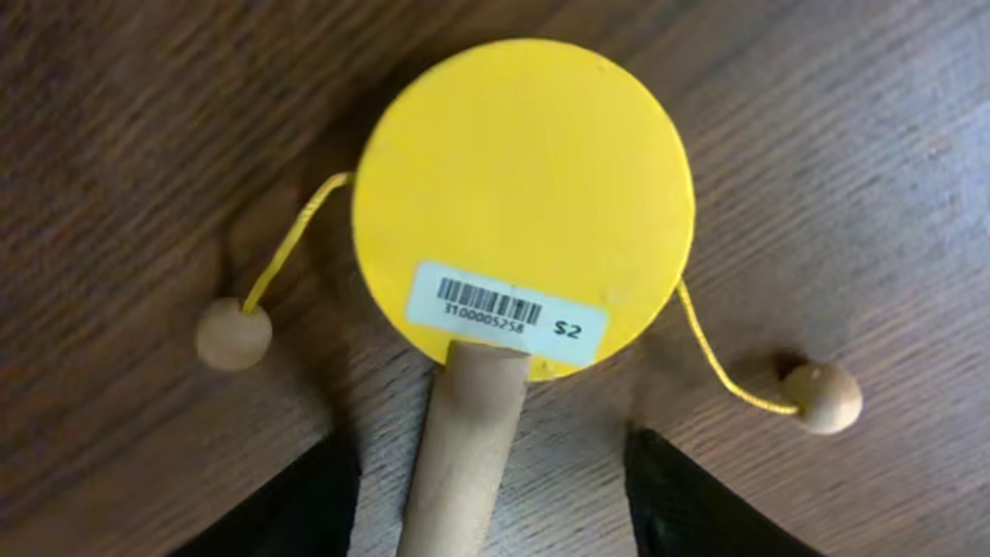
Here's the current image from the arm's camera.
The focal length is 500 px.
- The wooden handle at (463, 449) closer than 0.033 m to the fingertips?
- yes
